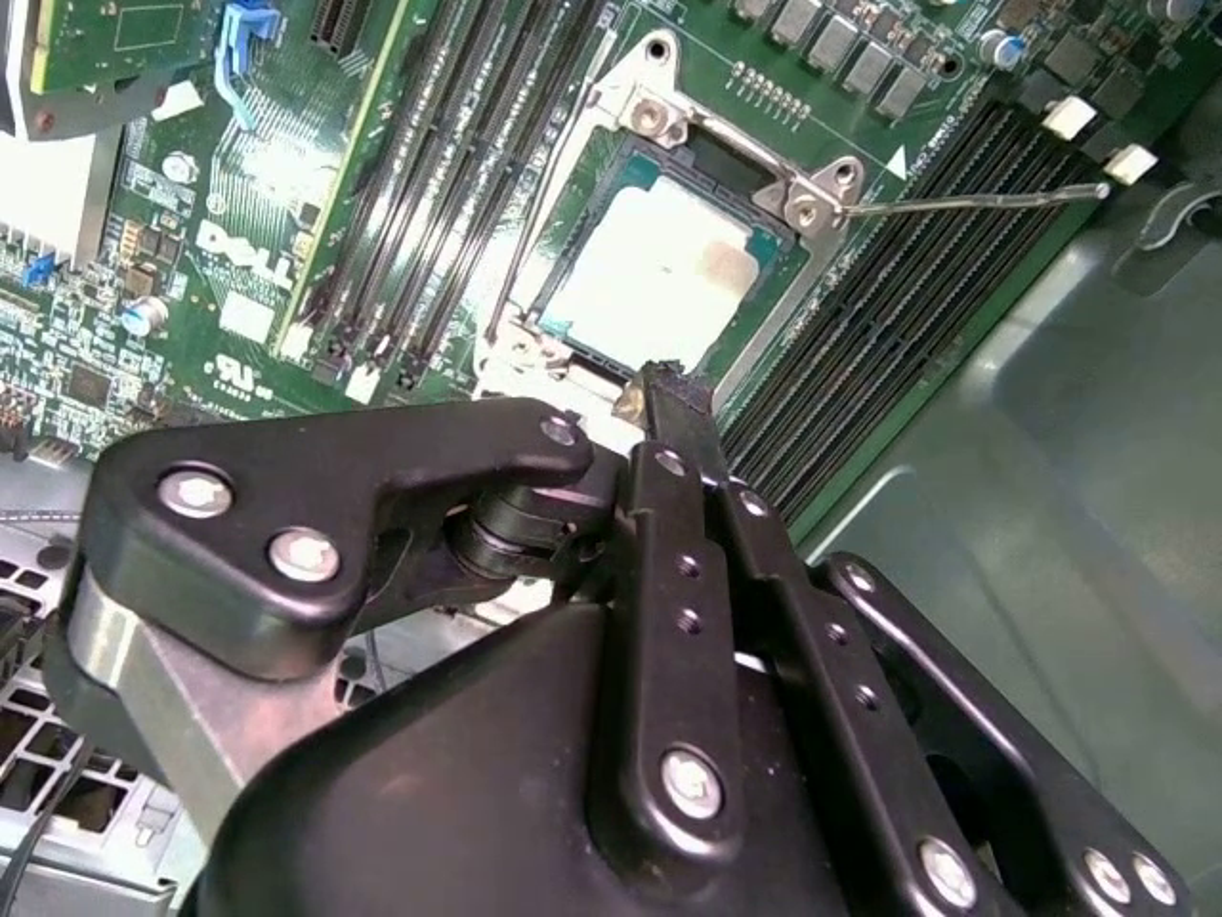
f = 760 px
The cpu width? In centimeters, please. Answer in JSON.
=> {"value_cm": 4.4}
